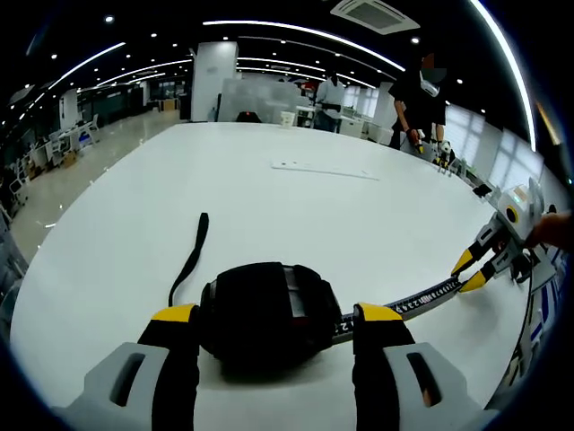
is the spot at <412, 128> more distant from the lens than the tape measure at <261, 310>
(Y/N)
Y
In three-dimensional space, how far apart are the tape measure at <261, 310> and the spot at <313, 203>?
About 26.8 centimetres, straight-line.
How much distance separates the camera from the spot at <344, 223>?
The camera is 29.2 centimetres from the spot at <344, 223>.
